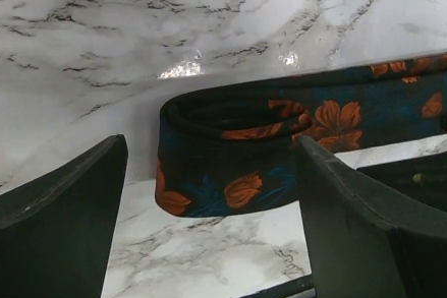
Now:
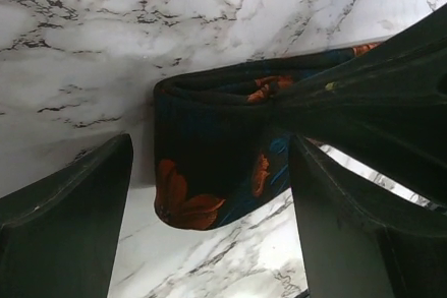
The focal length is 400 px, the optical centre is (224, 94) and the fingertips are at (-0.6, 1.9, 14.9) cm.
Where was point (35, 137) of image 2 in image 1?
[60, 90]
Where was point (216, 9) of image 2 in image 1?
[220, 1]
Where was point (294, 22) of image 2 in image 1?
[301, 18]
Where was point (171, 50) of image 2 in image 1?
[177, 33]
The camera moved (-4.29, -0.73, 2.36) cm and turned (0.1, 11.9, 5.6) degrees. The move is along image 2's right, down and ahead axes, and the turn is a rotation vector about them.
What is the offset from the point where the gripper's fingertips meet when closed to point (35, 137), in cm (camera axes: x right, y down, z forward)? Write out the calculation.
Match in image 1: (60, 90)
Lens distortion: small
With the camera's turn undone = (60, 90) rotated by (-0.1, -11.9, -5.6) degrees = (-47, 113)
Shift in x = -47 - 35 = -82 px
Pixels from centre = -47 - 224 = -271 px
Depth = (focal length × move right - pixels from centre × move ahead) / shift = (400 × (-4.29) - (-271) × 2.36) / (-82) = (-1716 - (-639.56)) / (-82) = -1076.44 / (-82) = 13.1 cm
Right of the camera = (x - centre x) × depth / focal length = (35 - 224) × 13.1 / 400 = -6.2 cm
Down from the camera = (y - centre y) × depth / focal length = (137 - 94) × 13.1 / 400 = 1.4 cm
Offset = (right, down, depth) - fingertips = (-6.2, 1.4, 13.1) - (-0.6, 1.9, 14.9) = (-5.6, -0.5, -1.8) cm
If I closed now, would that point be between the fingertips? no
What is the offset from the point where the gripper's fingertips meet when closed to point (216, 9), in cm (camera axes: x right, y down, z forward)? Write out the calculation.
Match in image 1: (220, 1)
Lens distortion: small
With the camera's turn undone = (220, 1) rotated by (-0.1, -11.9, -5.6) degrees = (126, 4)
Shift in x = 126 - 216 = -90 px
Pixels from centre = 126 - 224 = -98 px
Depth = (focal length × move right - pixels from centre × move ahead) / shift = (400 × (-4.29) - (-98) × 2.36) / (-90) = (-1716 - (-231.28)) / (-90) = -1484.72 / (-90) = 16.5 cm
Right of the camera = (x - centre x) × depth / focal length = (216 - 224) × 16.5 / 400 = -0.3 cm
Down from the camera = (y - centre y) × depth / focal length = (9 - 94) × 16.5 / 400 = -3.5 cm
Offset = (right, down, depth) - fingertips = (-0.3, -3.5, 16.5) - (-0.6, 1.9, 14.9) = (0.3, -5.4, 1.6) cm
If I closed now, would that point be between the fingertips? no
